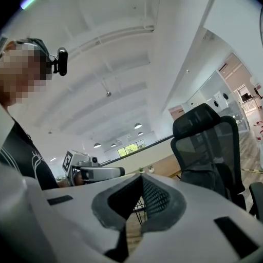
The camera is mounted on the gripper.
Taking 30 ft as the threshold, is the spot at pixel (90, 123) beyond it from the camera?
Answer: no
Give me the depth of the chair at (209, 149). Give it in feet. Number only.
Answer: 1.2
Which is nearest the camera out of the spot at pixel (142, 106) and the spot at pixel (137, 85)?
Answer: spot at pixel (137, 85)
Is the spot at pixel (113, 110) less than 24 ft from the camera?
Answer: yes
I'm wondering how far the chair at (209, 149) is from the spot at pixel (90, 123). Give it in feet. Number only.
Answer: 16.2
